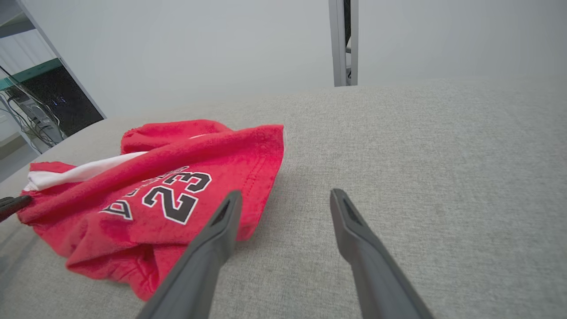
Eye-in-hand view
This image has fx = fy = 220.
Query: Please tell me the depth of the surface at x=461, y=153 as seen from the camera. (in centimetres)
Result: 17.8cm
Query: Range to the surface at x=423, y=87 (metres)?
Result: 0.294m
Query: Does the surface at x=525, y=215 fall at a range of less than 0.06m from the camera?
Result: no
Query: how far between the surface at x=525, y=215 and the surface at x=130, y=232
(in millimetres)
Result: 245mm
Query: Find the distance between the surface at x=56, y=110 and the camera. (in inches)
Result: 53.3in
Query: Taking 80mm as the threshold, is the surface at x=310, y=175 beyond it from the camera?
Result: yes
